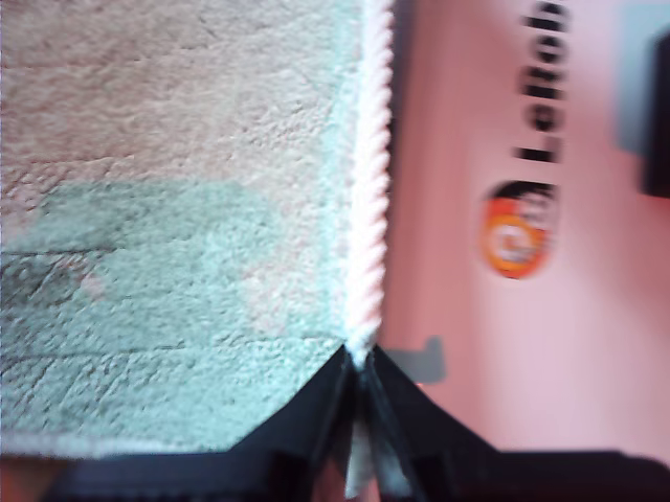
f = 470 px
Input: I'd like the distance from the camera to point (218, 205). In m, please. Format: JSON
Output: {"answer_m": 0.138}
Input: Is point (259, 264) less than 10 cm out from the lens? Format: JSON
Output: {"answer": false}
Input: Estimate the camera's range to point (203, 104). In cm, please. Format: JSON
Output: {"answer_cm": 14.3}
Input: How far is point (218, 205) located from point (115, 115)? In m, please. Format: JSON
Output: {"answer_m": 0.042}
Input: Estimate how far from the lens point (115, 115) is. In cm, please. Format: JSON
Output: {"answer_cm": 14.2}
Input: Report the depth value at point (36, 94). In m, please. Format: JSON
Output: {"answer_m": 0.141}
